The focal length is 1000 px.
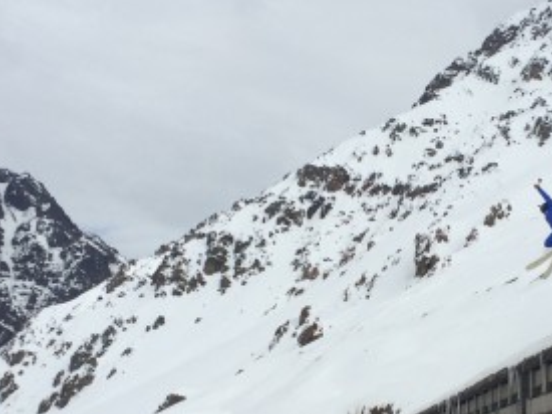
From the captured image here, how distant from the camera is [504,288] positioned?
172 ft

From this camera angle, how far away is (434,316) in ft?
181

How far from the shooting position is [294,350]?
76420 mm

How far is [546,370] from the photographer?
1543 cm
